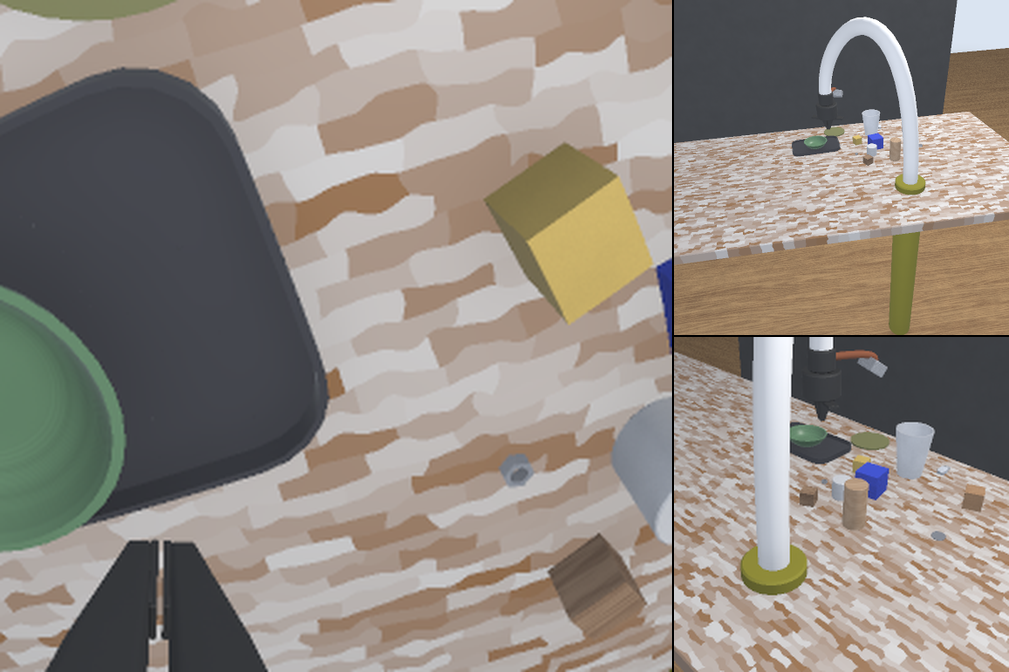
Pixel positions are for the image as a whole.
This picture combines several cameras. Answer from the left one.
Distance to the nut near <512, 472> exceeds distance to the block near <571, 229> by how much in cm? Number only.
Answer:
6.6
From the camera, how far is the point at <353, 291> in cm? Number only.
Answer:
18.7
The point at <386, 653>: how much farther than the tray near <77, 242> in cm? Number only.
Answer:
11.2
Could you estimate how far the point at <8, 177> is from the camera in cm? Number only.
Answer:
15.1
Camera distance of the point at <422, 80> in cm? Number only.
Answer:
16.2
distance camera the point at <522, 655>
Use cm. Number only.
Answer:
29.5
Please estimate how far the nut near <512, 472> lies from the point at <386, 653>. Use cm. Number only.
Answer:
10.3
